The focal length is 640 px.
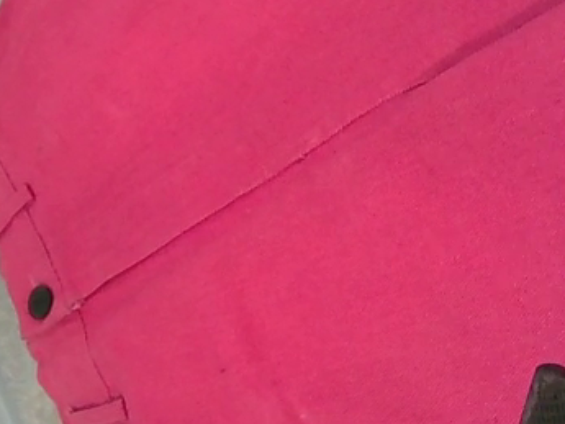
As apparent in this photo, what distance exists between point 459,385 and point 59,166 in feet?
0.846

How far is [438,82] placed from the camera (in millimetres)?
297

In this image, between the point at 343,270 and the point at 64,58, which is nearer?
the point at 343,270

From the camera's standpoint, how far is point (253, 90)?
0.335 metres

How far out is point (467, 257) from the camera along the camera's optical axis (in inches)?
11.62

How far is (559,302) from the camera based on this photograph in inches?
11.07

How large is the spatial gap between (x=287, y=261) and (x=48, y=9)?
0.222 meters

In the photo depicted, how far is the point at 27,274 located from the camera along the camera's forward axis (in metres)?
0.401

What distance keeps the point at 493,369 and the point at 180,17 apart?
0.778 ft

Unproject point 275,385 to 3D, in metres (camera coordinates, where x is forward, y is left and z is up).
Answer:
(0.337, 0.004, -0.089)

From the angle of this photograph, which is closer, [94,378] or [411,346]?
[411,346]

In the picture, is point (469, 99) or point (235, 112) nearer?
point (469, 99)

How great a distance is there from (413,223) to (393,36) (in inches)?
3.44

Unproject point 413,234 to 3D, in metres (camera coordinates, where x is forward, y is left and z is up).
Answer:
(0.304, -0.059, -0.010)

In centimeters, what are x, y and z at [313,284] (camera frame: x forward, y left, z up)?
(32.5, -1.5, -3.6)

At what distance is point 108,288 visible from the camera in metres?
0.379

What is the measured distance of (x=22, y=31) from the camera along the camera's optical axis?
15.67 inches

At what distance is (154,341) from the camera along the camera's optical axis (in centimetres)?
36.5

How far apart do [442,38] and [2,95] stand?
11.01 inches

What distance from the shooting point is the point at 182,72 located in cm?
35.1

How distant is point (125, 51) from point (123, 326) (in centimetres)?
16.2
